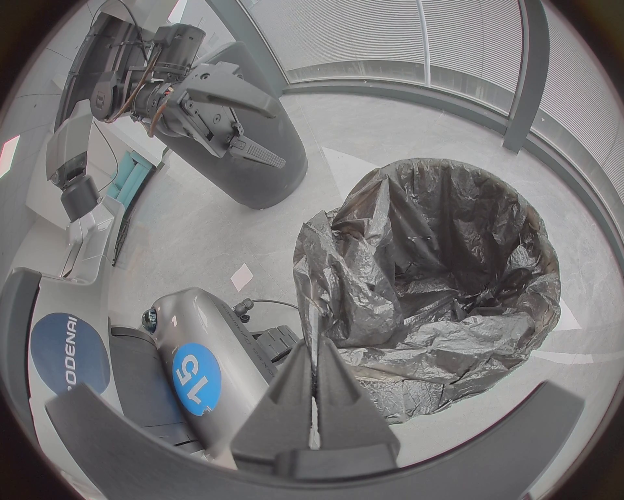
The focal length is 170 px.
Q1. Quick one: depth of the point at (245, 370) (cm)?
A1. 17.1 centimeters

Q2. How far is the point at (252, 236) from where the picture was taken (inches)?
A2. 21.6 inches

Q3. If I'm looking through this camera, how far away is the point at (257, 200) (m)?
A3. 0.516 meters

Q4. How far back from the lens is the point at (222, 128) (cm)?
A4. 15.0 centimeters

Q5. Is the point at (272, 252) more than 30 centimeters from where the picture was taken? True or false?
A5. True

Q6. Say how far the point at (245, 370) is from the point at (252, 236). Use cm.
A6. 44.2 centimeters

